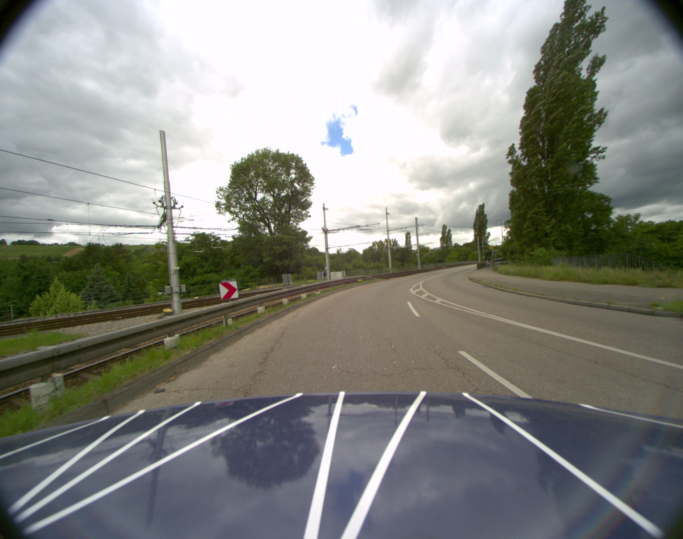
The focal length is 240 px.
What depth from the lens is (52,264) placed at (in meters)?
52.2

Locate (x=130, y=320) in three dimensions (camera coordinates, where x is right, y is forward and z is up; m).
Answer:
(-13.20, 14.93, -3.02)

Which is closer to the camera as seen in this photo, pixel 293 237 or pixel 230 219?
pixel 293 237

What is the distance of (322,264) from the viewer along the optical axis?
43141mm

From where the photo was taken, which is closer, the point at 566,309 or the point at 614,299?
the point at 566,309

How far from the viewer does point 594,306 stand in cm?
800

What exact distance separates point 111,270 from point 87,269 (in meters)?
5.00

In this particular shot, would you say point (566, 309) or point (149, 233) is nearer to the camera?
point (566, 309)

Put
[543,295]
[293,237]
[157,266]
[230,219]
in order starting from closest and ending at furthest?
[543,295] → [293,237] → [230,219] → [157,266]

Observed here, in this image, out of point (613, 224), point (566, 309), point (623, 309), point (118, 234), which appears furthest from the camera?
point (613, 224)

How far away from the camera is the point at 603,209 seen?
25.1 meters

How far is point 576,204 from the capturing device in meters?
23.4

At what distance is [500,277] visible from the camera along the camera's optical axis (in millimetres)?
20470

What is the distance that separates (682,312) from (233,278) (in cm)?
4313

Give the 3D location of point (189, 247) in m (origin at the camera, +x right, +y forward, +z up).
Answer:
(-30.26, 47.44, 4.89)

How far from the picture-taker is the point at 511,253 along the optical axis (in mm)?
33305

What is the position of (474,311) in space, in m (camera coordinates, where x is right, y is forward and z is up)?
(4.56, 8.29, -1.35)

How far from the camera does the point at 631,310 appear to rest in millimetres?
7080

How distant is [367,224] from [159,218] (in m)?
22.1

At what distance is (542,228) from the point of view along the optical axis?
2430 cm

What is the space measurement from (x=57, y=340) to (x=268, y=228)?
114 ft

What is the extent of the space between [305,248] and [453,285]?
30.3m

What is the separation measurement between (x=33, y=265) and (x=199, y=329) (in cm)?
7527
